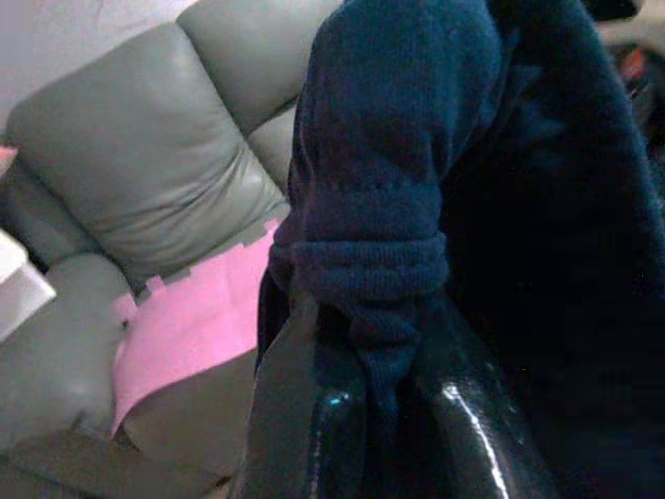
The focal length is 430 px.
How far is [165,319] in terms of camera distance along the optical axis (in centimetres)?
90.9

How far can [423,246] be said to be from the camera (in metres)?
0.063

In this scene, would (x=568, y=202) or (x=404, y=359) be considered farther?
(x=568, y=202)

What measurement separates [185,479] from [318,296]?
101.7 centimetres

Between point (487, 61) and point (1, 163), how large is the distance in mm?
1233

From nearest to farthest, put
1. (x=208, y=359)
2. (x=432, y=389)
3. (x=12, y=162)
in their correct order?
(x=432, y=389)
(x=208, y=359)
(x=12, y=162)

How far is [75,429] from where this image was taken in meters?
0.732

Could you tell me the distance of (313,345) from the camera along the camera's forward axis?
6.3cm

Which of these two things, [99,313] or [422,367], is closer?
[422,367]

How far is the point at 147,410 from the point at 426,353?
0.827 m

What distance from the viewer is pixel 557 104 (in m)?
0.081

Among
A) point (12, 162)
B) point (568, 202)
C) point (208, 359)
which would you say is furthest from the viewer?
point (12, 162)

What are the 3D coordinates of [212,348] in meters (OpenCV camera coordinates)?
(-0.231, 0.192, 0.796)

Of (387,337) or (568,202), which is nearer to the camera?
(387,337)

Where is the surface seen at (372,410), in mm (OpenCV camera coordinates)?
(6, 24, 63)

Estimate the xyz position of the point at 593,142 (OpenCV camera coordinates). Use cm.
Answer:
(5.0, -2.0, 8.0)

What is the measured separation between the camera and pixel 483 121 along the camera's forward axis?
7.8cm

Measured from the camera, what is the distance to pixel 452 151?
0.071 meters

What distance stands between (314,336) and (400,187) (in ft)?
0.086

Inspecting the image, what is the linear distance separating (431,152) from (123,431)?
87.9 centimetres

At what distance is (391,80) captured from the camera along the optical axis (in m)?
0.062

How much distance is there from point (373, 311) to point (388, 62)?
0.037 meters

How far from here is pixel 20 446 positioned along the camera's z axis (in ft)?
2.351
